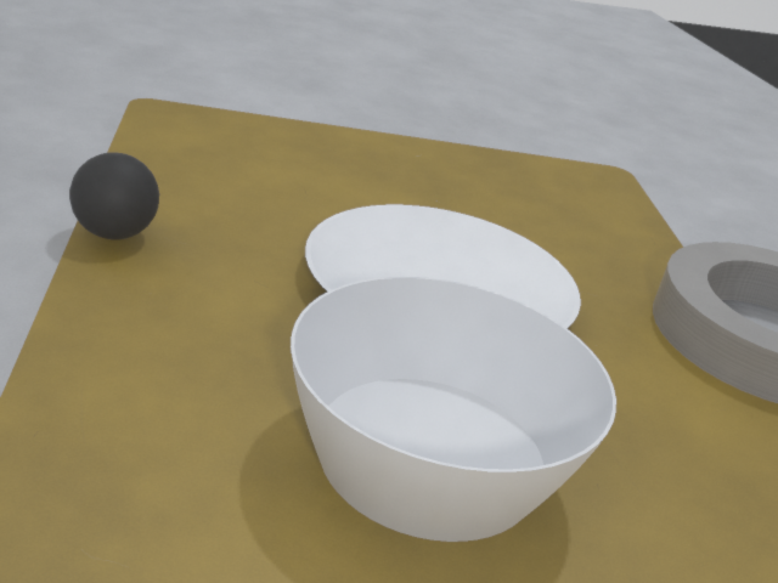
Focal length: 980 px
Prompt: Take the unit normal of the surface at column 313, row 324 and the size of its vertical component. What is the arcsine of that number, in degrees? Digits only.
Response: 15

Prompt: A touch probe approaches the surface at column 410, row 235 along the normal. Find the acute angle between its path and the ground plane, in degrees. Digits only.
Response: 71

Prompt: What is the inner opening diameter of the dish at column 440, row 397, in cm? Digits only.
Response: 11.1

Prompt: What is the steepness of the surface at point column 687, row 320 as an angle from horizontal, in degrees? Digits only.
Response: 90

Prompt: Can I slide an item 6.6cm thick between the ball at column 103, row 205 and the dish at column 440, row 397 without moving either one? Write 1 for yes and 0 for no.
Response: 1

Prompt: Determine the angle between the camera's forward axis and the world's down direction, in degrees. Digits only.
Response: 60

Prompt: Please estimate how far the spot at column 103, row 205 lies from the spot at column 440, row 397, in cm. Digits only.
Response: 17.2

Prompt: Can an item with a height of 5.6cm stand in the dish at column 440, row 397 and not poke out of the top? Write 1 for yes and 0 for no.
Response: 0

